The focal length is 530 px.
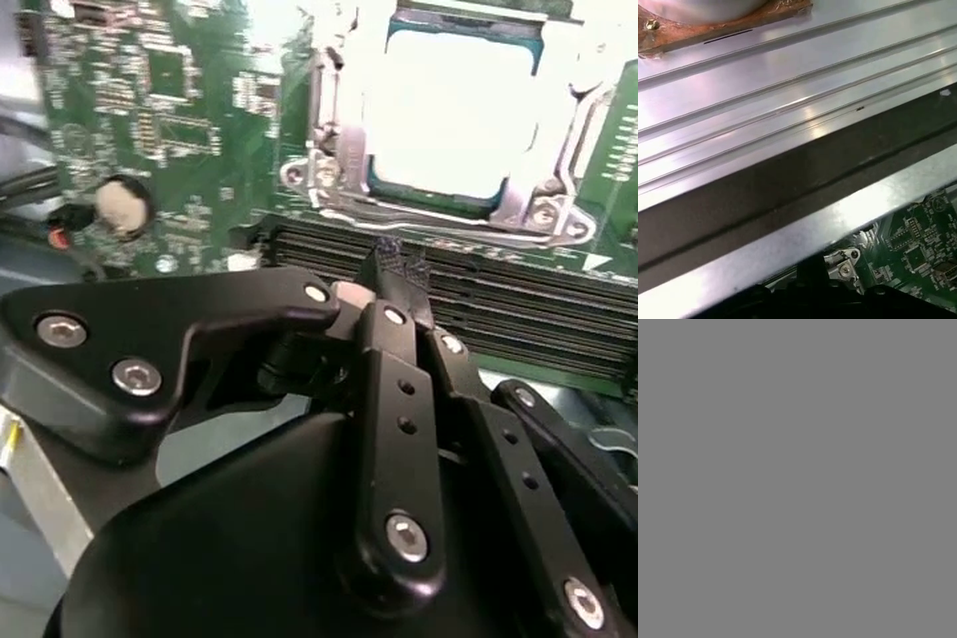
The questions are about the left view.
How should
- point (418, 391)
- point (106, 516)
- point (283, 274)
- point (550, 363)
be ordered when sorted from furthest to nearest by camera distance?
point (550, 363), point (283, 274), point (418, 391), point (106, 516)

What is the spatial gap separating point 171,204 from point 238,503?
0.157 m

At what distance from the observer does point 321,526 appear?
68 mm

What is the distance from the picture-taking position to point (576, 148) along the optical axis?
0.146 meters

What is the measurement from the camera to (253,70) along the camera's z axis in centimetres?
16.5

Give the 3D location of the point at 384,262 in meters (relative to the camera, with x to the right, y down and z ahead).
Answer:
(0.018, -0.016, 0.146)

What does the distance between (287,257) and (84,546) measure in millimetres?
140

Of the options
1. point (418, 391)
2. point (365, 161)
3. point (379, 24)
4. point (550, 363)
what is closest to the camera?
point (418, 391)

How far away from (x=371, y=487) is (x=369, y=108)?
4.76 inches

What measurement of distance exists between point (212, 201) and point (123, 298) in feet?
0.384

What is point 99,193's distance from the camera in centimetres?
20.0

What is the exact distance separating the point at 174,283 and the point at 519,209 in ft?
0.365

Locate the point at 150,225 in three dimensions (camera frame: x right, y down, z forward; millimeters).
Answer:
(-65, -36, 208)

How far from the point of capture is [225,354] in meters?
0.097

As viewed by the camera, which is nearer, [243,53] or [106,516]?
[106,516]

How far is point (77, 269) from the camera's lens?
0.239 m

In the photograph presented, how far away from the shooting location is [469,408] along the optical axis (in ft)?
0.315

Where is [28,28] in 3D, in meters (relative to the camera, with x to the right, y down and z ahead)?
(-0.095, -0.095, 0.176)

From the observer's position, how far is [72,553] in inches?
2.59

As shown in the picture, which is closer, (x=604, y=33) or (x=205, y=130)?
(x=604, y=33)

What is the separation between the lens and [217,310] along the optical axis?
0.093 meters

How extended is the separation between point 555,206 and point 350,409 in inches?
4.11

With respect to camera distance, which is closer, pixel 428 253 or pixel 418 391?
pixel 418 391
